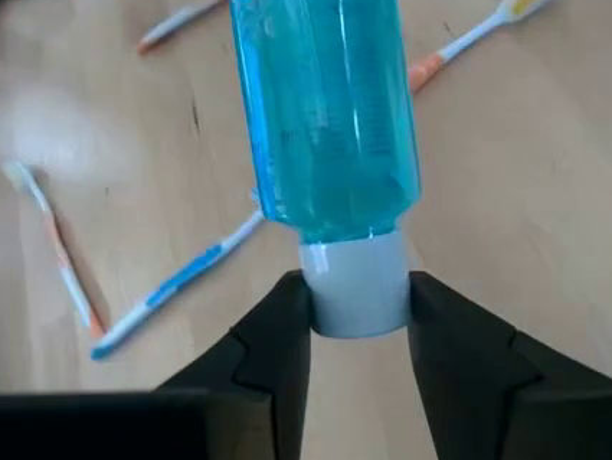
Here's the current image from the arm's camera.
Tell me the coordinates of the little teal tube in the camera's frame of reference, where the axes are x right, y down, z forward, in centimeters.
(-0.1, -3.5, 8.6)
